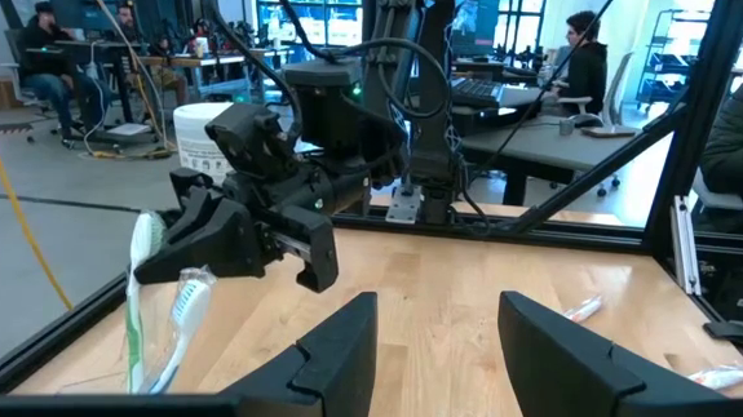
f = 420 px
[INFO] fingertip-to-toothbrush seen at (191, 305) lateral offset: 12 centimetres to the left
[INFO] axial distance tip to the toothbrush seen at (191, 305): 11 centimetres
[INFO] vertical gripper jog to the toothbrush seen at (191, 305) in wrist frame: 6 centimetres down
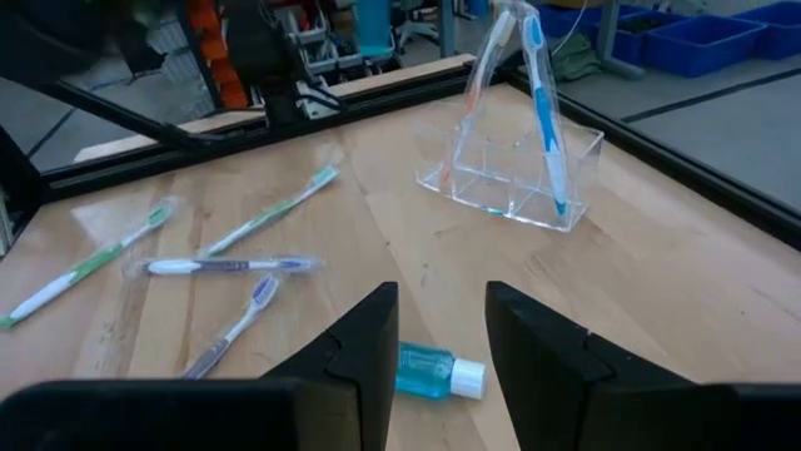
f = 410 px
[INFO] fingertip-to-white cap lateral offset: 3 centimetres to the right
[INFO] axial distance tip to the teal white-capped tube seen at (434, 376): 11 centimetres
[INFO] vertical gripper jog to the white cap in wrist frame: 13 centimetres down
